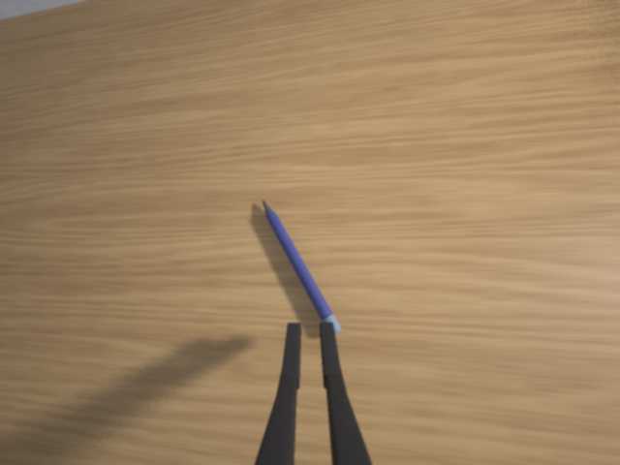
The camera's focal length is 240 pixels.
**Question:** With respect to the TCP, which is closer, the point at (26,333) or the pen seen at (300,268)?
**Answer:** The pen seen at (300,268) is closer.

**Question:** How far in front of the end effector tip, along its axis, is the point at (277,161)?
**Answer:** About 4.2 inches along the axis.

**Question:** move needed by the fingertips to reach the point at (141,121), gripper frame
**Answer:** It needs 7.1 inches left, 5.0 inches up and 6.9 inches forward.

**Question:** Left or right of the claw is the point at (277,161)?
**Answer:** The answer is left.

